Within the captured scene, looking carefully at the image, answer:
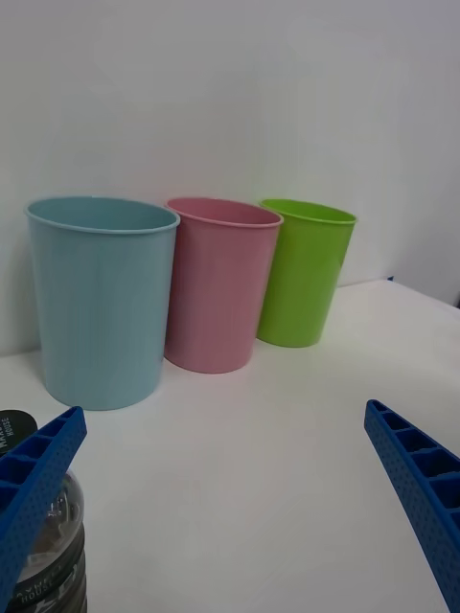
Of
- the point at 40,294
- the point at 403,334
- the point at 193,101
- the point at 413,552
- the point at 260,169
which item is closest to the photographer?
the point at 413,552

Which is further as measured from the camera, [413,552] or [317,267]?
[317,267]

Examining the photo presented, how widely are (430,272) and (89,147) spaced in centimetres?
108.9

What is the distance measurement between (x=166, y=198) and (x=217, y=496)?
1.317 feet

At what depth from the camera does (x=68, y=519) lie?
0.632ft

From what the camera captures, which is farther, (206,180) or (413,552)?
(206,180)

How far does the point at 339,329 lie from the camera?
0.74 meters

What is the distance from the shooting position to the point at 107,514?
0.33 meters

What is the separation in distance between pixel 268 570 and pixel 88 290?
293 mm

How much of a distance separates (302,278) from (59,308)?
355 millimetres

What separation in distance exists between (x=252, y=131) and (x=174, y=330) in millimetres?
338

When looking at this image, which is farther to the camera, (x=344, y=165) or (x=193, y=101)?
(x=344, y=165)

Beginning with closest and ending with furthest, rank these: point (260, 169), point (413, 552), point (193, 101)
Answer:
1. point (413, 552)
2. point (193, 101)
3. point (260, 169)

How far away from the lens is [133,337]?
0.42 m

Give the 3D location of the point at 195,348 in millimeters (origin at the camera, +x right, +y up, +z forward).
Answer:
(-47, -55, 525)

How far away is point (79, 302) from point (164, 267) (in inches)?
3.78

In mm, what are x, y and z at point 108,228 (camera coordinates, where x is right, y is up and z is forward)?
(-155, 104, 487)

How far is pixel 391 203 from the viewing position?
2.964 ft

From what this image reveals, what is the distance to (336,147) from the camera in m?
0.72

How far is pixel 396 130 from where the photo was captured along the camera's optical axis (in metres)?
0.80

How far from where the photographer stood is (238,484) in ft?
1.22

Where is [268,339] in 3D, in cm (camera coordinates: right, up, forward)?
(6.9, -5.3, 64.5)

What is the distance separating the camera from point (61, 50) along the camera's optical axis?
16.08 inches
